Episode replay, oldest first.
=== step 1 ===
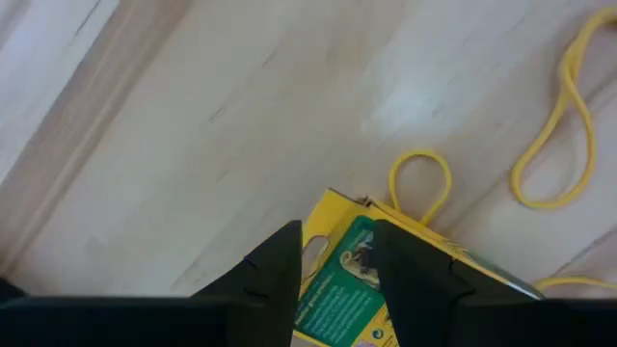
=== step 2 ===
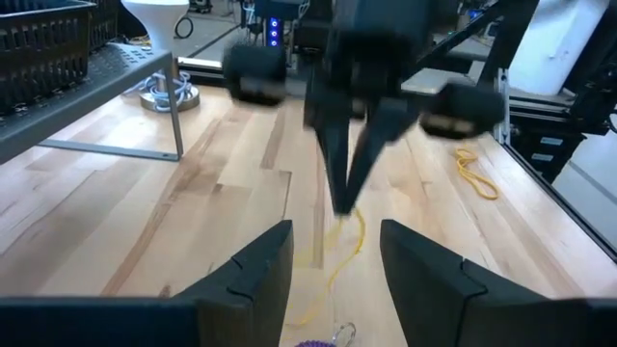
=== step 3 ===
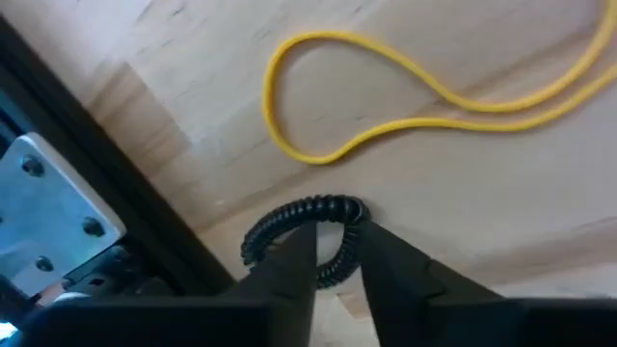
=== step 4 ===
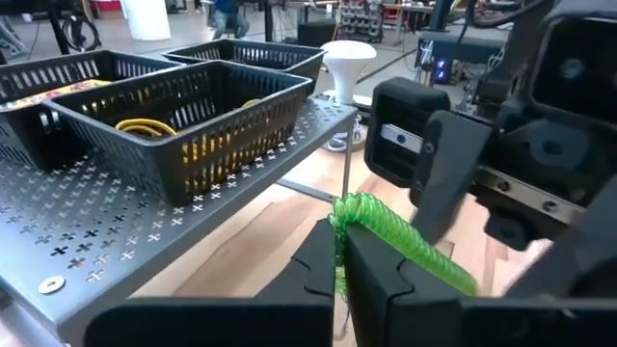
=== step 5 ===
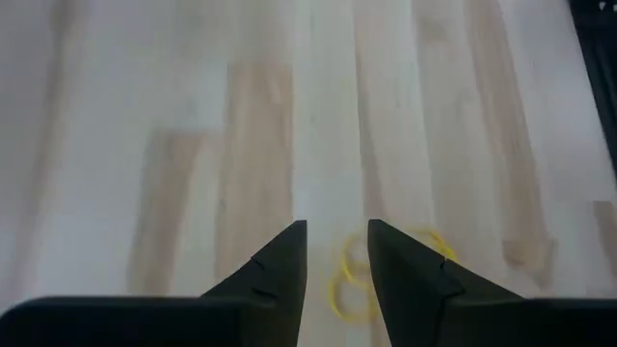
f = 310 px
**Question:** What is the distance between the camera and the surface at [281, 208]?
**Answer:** Approx. 18.1 cm.

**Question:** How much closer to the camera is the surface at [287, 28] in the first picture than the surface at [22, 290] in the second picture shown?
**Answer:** 12.3 cm.

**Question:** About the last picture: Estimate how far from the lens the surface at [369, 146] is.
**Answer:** Approx. 19.7 cm.

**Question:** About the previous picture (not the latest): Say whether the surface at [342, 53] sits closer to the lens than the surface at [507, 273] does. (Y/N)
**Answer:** N.

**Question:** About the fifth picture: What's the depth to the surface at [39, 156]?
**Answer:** Approx. 17.2 cm.

